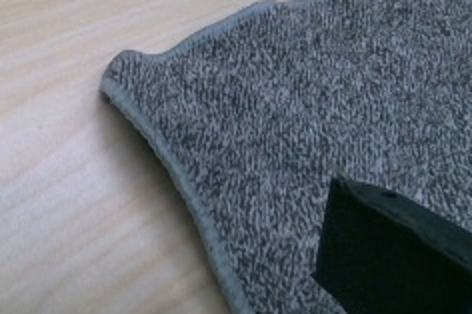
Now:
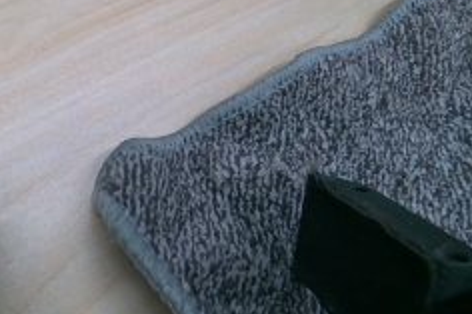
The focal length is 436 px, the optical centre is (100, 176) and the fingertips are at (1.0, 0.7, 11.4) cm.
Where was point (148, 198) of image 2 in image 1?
[137, 81]
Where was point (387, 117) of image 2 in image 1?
[319, 50]
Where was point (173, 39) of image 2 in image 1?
out of view
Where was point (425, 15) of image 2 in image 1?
out of view
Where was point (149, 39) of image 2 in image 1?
out of view
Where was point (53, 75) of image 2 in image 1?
[74, 12]
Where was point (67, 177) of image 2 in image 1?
[80, 76]
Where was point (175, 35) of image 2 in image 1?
out of view
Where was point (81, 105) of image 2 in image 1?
[94, 32]
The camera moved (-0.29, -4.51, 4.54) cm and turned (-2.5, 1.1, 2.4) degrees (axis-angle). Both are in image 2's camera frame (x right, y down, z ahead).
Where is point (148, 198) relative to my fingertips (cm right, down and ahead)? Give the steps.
In image 1: (137, 81)
Lens distortion: small
Corrected for the turn = (137, 81) rotated by (2.5, -1.1, -2.4) degrees = (124, 60)
Shift in y = 60 - 198 = -138 px
Pixels from centre = 60 - 176 = -116 px
Depth = (focal length * move down - pixels from centre * move ahead) / shift = (436 * (-4.51) - (-116) * 4.54) / (-138) = (-1966.36 - (-526.64)) / (-138) = -1439.72 / (-138) = 10.4 cm
Right of the camera = (x - centre x) * depth / focal length = (148 - 100) * 10.4 / 436 = 1.1 cm
Down from the camera = (y - centre y) * depth / focal length = (198 - 176) * 10.4 / 436 = 0.5 cm
Offset = (right, down, depth) - fingertips = (1.1, 0.5, 10.4) - (1.0, 0.7, 11.4) = (0.1, -0.2, -1.0) cm
Would the fingertips close on that exact spot? yes
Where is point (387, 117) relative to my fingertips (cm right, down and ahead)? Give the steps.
In image 1: (319, 50)
Lens distortion: small
Corrected for the turn = (319, 50) rotated by (2.5, -1.1, -2.4) degrees = (306, 21)
Shift in y = 21 - 117 = -96 px
Pixels from centre = 21 - 176 = -155 px
Depth = (focal length * move down - pixels from centre * move ahead) / shift = (436 * (-4.51) - (-155) * 4.54) / (-96) = (-1966.36 - (-703.7)) / (-96) = -1262.66 / (-96) = 13.2 cm
Right of the camera = (x - centre x) * depth / focal length = (387 - 100) * 13.2 / 436 = 8.7 cm
Down from the camera = (y - centre y) * depth / focal length = (117 - 176) * 13.2 / 436 = -1.8 cm
Offset = (right, down, depth) - fingertips = (8.7, -1.8, 13.2) - (1.0, 0.7, 11.4) = (7.7, -2.5, 1.8) cm
Would the fingertips close on that exact spot? no
